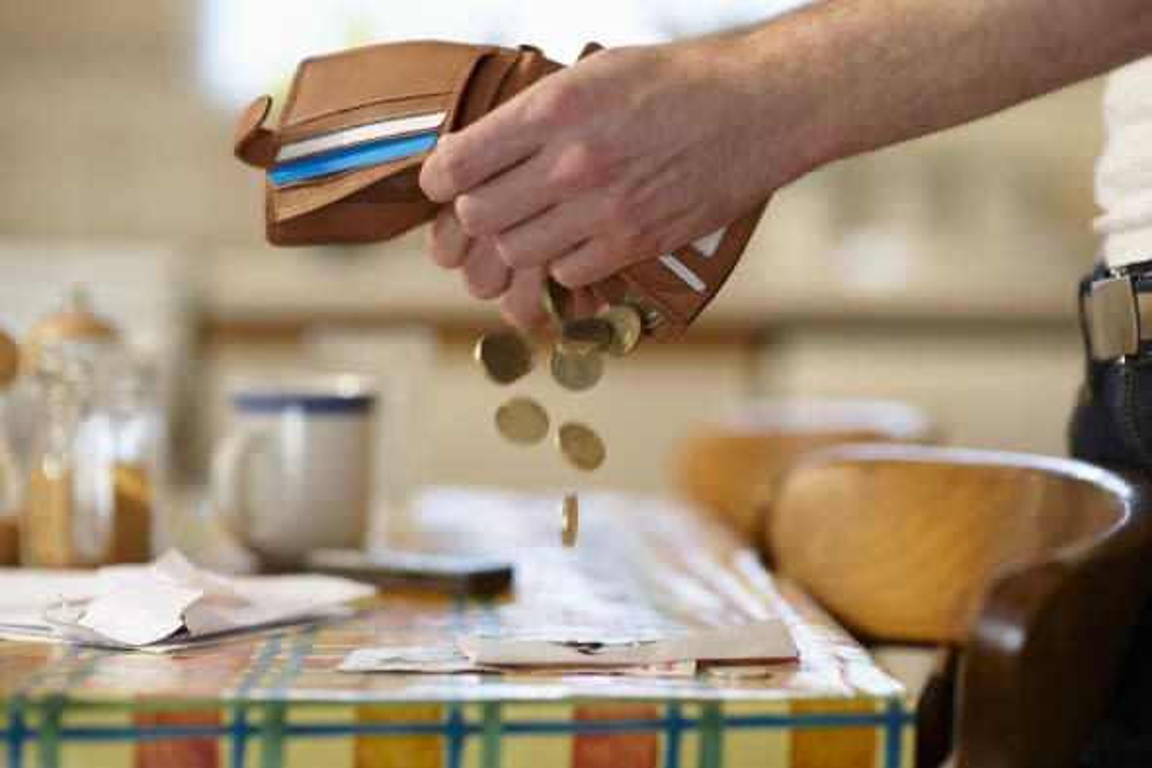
Question: To grasp the brown leather wallet at (393, 182), what opening width is needed, in cm? A rough figure will do. Number only.
Answer: 9

Question: What is the longest measurement of the spice jar at (88, 446), in cm? A rough figure will do. Number only.
Answer: 13

Question: the spice jar at (88, 446) how wide
(Unit: cm) A rough figure will do. Number only.
Answer: 6

Question: If you measured the longest edge of the brown leather wallet at (393, 182) and of the black mobile phone, which would be greater?
Answer: brown leather wallet

Question: The brown leather wallet at (393, 182) and the jar lid at (67, 327): which one is nearer to the camera?
Answer: brown leather wallet

